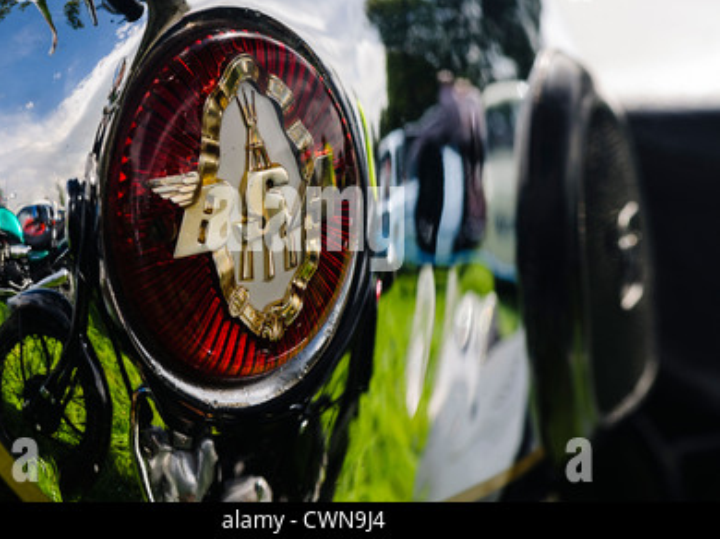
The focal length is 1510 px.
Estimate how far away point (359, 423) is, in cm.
29.7
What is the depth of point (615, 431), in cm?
26.1
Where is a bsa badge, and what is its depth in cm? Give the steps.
Pixel: (231, 205)
Opposite edges: (228, 21), (235, 401)
Apparent size = √((235 - 228)² + (401 - 21)²) = 380 px
Physical size ≈ 7.8 cm
Depth = focal length × physical size / apparent size = 1510 × 7.8 / 380 = 31.0 cm
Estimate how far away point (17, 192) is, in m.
0.317
